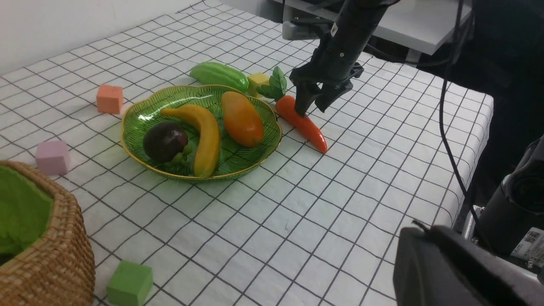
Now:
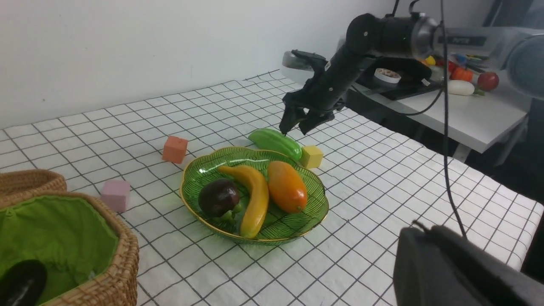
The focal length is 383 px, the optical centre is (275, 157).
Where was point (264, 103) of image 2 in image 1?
[202, 35]
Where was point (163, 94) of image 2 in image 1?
[88, 41]
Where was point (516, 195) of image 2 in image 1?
[466, 91]
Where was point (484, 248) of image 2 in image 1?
[438, 148]
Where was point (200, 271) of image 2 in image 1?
[159, 217]
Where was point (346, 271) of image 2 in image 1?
[307, 191]
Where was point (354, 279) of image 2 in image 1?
[316, 197]
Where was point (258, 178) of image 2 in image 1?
[206, 116]
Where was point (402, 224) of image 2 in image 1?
[359, 137]
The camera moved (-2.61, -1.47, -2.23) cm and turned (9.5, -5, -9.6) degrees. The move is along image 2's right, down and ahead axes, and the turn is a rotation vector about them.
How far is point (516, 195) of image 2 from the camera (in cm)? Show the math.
In image 1: (466, 91)
Lens distortion: small
With the camera's turn undone = (466, 91) rotated by (-9.5, 5, 9.6) degrees = (511, 190)
Disparity in x = 511 - 516 = -5 px, too small to triangulate
Estimated depth ≈ 92.7 cm
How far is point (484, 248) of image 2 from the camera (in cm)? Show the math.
In image 1: (438, 148)
Lens distortion: small
With the camera's turn undone = (438, 148) rotated by (-9.5, 5, 9.6) degrees = (476, 245)
Disparity in x = 476 - 484 = -8 px, too small to triangulate
Estimated depth ≈ 71.6 cm
